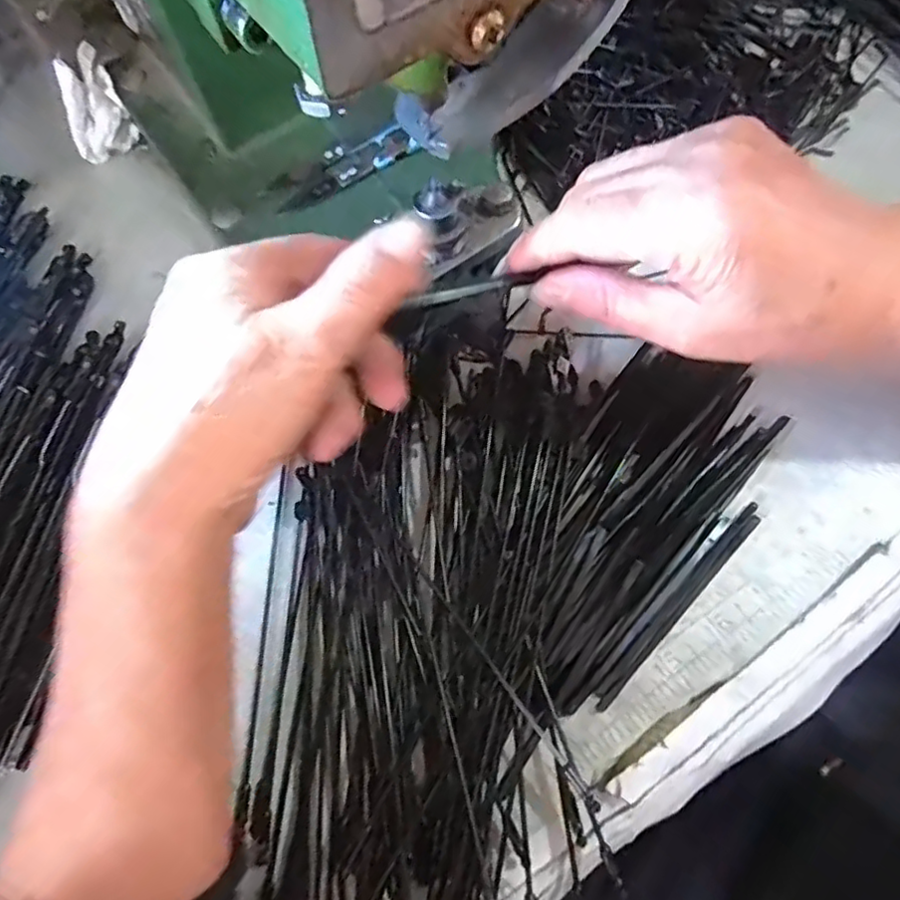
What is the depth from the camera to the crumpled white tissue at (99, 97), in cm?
32.1
